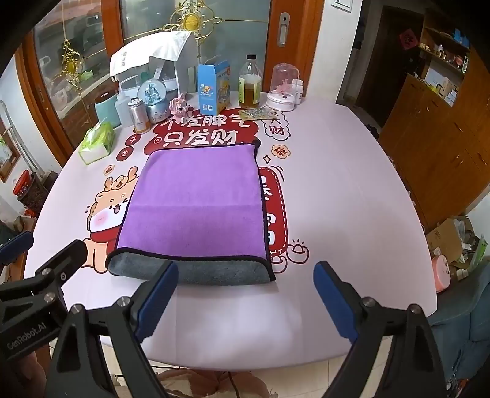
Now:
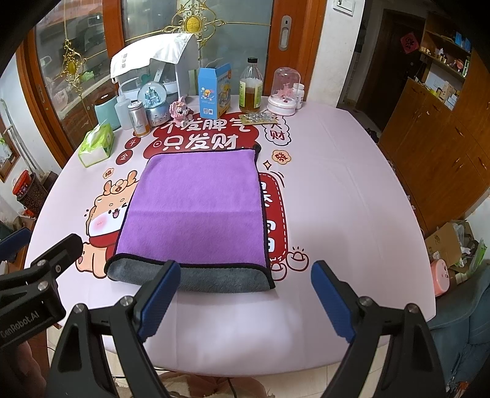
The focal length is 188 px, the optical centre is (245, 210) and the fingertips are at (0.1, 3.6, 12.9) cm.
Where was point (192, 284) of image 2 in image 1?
[191, 278]
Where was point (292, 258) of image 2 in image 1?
[292, 251]
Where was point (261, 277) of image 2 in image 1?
[261, 269]
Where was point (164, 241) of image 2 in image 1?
[164, 235]
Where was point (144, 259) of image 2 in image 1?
[145, 252]
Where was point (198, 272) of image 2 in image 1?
[198, 265]
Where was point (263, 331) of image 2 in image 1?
[263, 326]
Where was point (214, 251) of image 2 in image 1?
[213, 244]
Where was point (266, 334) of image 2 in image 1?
[266, 329]
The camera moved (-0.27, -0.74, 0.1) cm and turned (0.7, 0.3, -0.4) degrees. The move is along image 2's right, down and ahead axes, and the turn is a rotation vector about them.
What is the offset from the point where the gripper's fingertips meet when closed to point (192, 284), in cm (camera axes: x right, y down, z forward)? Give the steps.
Match in image 1: (191, 278)
Lens distortion: small
Without the rotation = (191, 278) rotated by (-0.7, -0.3, 0.4) degrees = (189, 280)
Disparity in y = 280 - 284 = -4 px, too small to triangulate
Depth ≈ 26.6 cm
Right of the camera ≈ -8.3 cm
Down from the camera ≈ 11.5 cm
From the fingertips = (right, down, depth) - fingertips = (-8.3, 11.5, 26.6) - (0.1, 3.6, 12.9) = (-8.4, 7.9, 13.7) cm
Between the fingers? no
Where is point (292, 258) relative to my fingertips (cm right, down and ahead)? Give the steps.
Match in image 1: (292, 251)
Lens distortion: small
Without the rotation = (292, 251) rotated by (-0.7, -0.3, 0.4) degrees = (291, 254)
Disparity in y = 254 - 258 = -4 px, too small to triangulate
Depth ≈ 31.6 cm
Right of the camera ≈ 8.2 cm
Down from the camera ≈ 8.5 cm
From the fingertips = (right, down, depth) - fingertips = (8.2, 8.5, 31.6) - (0.1, 3.6, 12.9) = (8.1, 4.9, 18.7) cm
Between the fingers? no
